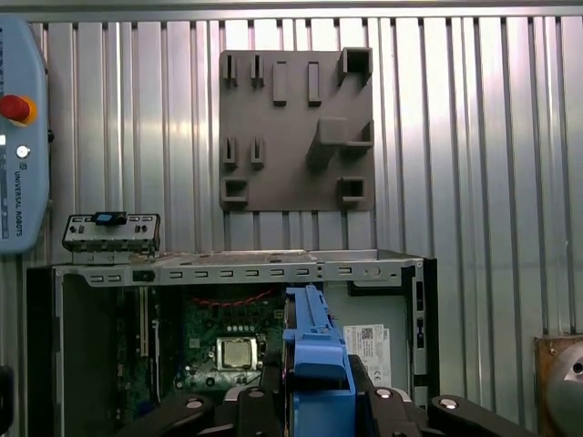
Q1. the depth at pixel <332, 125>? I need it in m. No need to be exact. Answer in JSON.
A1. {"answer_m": 0.35}

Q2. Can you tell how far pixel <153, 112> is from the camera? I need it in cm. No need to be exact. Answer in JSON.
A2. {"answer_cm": 49}

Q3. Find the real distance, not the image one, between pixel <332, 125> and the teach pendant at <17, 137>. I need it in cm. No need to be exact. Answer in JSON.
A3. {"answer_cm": 38}

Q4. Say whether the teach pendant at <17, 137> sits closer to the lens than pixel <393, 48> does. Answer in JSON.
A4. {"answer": true}

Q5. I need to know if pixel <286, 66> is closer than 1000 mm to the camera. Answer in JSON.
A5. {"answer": true}

